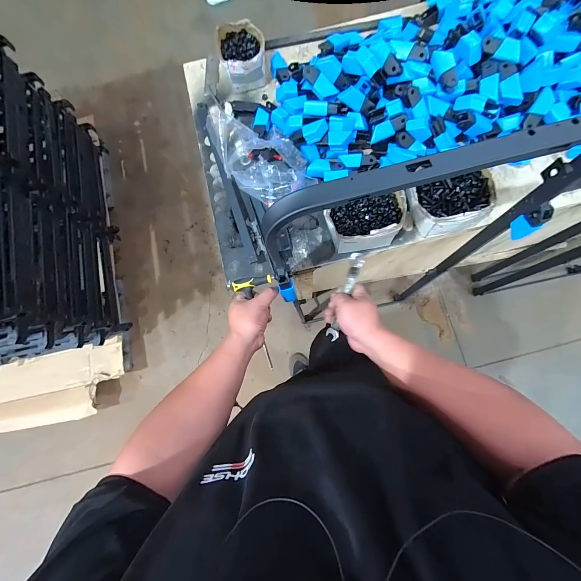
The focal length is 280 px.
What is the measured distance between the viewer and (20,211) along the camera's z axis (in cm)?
93.7

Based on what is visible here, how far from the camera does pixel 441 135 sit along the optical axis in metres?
0.62

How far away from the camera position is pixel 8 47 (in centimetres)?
103.0

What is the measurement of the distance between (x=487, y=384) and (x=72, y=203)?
60.11 inches

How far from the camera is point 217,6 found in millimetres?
1940

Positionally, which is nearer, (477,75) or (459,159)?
(459,159)

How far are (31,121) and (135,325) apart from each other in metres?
0.96

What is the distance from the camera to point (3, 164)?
905 millimetres

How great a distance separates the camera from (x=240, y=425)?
355 millimetres

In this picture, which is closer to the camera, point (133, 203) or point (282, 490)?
point (282, 490)

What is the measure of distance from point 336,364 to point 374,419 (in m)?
0.32

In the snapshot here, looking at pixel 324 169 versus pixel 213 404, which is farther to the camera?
pixel 324 169

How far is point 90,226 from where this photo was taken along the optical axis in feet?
4.17

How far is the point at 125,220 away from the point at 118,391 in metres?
0.94

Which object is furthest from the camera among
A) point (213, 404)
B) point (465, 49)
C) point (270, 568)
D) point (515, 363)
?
point (515, 363)

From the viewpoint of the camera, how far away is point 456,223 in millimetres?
588

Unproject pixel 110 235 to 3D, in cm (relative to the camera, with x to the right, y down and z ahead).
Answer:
(-91.0, -27.8, 139.7)

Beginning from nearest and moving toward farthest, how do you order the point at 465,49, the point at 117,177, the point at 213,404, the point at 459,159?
the point at 459,159
the point at 213,404
the point at 465,49
the point at 117,177

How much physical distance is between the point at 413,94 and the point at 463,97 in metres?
0.12

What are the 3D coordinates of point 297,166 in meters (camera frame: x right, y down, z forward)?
(0.018, -0.302, 0.672)

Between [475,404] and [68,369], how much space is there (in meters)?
1.84

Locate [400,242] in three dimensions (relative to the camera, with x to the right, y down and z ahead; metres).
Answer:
(0.258, -0.112, 0.648)

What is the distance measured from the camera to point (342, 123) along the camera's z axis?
63.3 cm
